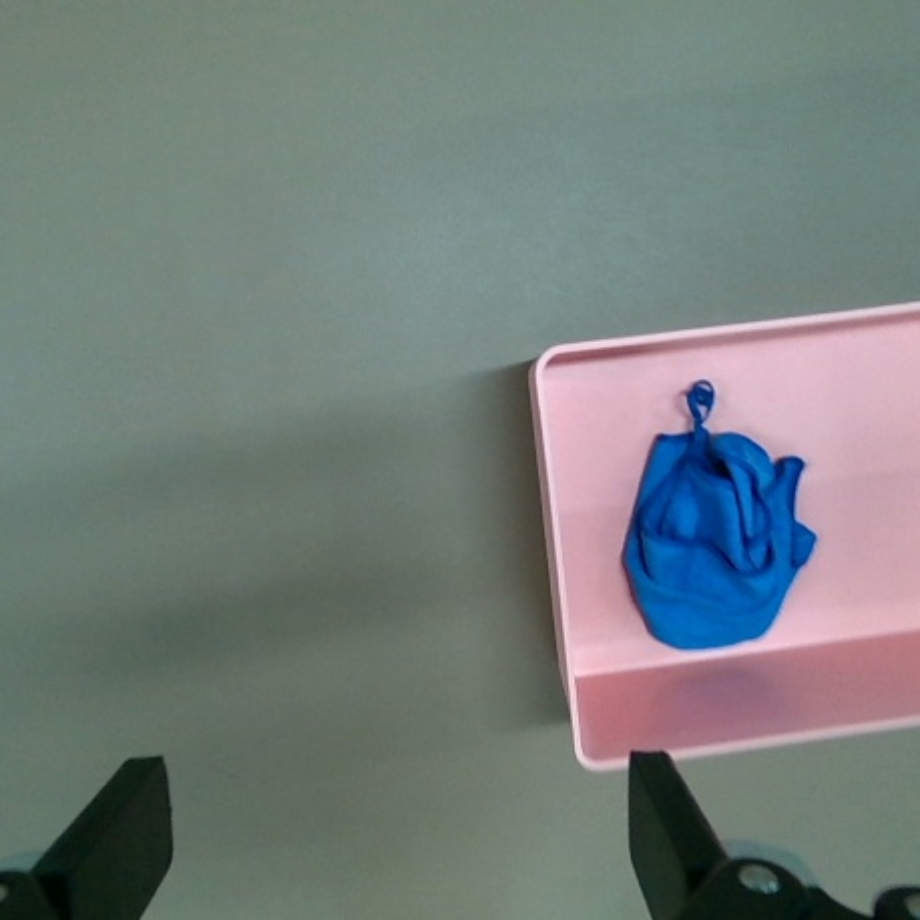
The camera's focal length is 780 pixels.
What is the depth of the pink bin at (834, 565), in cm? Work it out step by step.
Real span ≈ 25.4 cm
Edge pixels: (804, 317), (855, 732)
Span in the image = √((855 - 804)² + (732 - 317)²) = 418 px
Depth = focal length × real span / span in the image = 780 × 25.4 / 418 = 47.4 cm
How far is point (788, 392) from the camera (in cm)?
50.0
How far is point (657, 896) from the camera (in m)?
0.13
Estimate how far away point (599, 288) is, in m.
0.48
